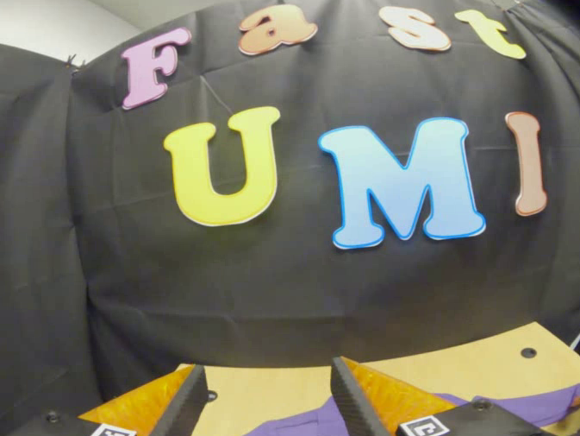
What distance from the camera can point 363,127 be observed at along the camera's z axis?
66.4cm

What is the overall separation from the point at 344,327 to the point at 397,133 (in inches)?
23.48

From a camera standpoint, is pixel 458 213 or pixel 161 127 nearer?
pixel 458 213

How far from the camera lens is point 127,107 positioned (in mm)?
823

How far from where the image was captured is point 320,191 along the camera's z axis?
0.69 metres

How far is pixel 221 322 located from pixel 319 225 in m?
0.42

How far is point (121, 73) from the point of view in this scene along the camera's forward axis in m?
0.84

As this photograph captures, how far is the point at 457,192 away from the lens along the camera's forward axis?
631 millimetres

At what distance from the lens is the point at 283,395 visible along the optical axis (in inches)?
22.17

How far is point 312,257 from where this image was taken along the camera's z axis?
67.9 cm

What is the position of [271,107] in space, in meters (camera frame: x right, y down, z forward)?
(-0.047, -0.359, 0.728)

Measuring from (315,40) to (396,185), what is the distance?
0.56m

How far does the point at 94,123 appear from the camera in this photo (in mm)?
849

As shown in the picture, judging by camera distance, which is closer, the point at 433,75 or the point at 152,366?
the point at 433,75

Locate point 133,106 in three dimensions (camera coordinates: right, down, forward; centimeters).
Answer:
(-55.8, -48.4, 82.0)

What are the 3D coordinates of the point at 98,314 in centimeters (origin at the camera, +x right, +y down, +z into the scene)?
(-73.5, 41.3, 81.3)

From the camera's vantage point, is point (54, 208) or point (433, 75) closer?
point (433, 75)

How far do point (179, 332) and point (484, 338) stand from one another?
1017 mm

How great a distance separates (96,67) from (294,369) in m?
1.61

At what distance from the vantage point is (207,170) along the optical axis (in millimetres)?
754
